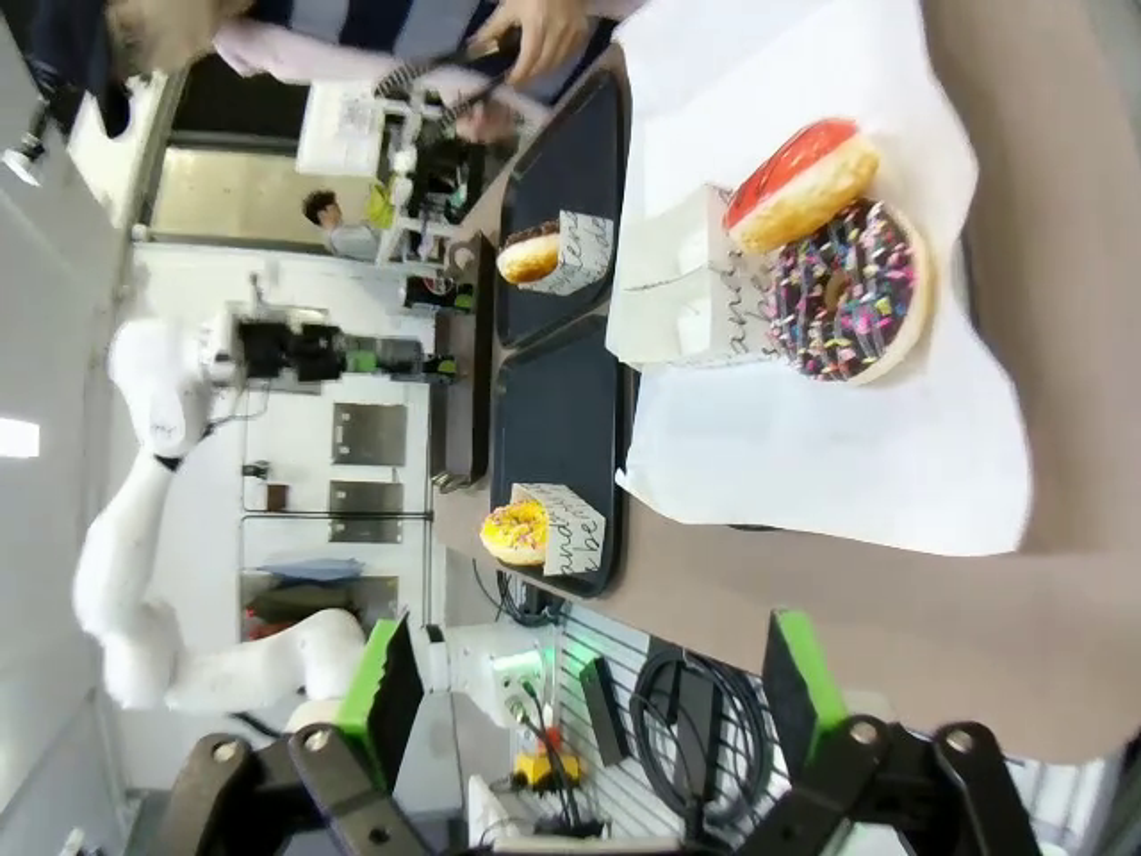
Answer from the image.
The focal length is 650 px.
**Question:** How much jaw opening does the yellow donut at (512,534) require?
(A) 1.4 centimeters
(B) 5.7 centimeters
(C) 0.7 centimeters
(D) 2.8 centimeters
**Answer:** B

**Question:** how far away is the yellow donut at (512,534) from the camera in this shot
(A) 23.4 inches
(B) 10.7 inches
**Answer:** A

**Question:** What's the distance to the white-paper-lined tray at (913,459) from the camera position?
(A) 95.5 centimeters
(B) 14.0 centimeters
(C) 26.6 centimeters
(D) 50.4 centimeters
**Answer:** C

